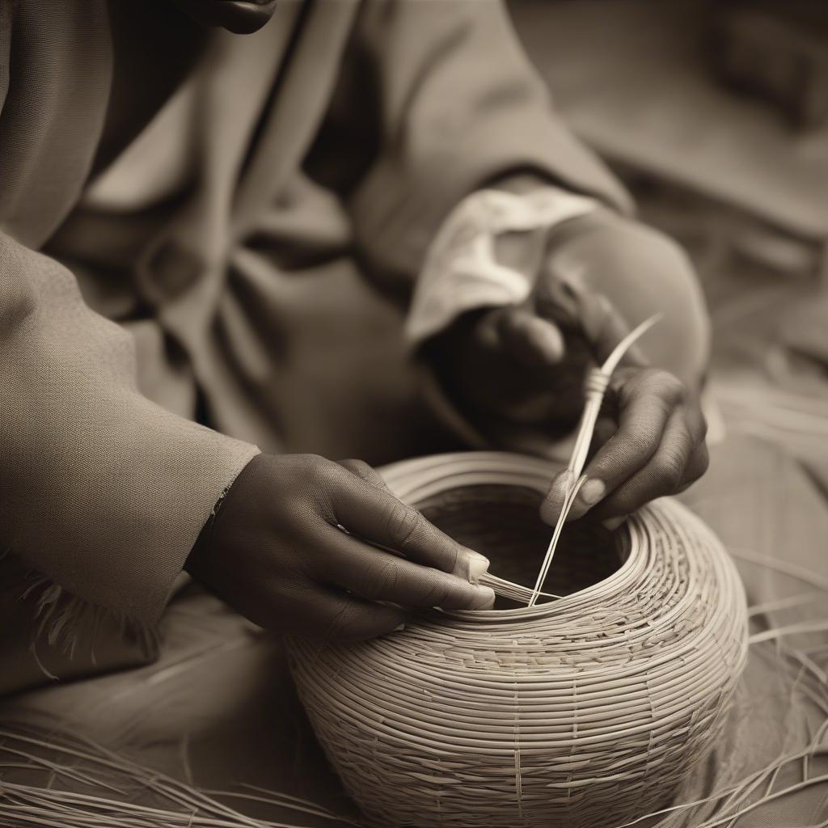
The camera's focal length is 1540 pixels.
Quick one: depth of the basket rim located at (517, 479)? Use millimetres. about 711 mm
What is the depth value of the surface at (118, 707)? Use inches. about 28.4 in
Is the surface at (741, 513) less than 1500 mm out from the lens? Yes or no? yes
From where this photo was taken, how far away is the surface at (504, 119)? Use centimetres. about 85.2 cm
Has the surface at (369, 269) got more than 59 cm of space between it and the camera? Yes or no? yes
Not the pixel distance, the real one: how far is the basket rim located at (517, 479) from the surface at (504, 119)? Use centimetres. about 23.8 cm
